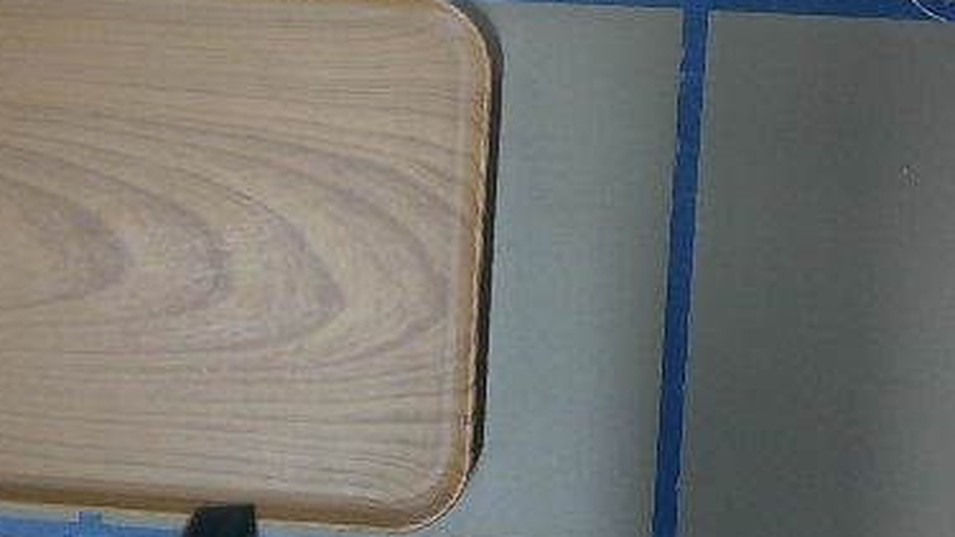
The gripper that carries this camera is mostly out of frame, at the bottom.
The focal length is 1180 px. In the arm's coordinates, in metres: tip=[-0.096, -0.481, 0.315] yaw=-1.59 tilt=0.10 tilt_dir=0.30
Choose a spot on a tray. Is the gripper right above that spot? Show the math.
Tray: pixel (100, 237)
Where the gripper would land: (580, 228)
Gap right in the picture ≈ -0.201 m
Gap up in the picture ≈ -0.001 m
Picture right, in the arm's axes = (cos(yaw), sin(yaw)) = (cos(-1.59), sin(-1.59)) = (-0.019, -1.000)
Picture up, in the arm's axes = (-sin(yaw), cos(yaw)) = (1.000, -0.019)
Move = gap right * picture right + gap up * picture up = -0.201 * (-0.019, -1.000) + (-0.001) * (1.000, -0.019) = (0.003, 0.201) m
Target = tip + move = (-0.096, -0.481) + (0.003, 0.201) = (-0.093, -0.280) m
Length of the move = sqrt(0.003^2 + 0.201^2) = 0.201 m
Lined up (within 0.02 m)? 0.201 >= 0.02, so no
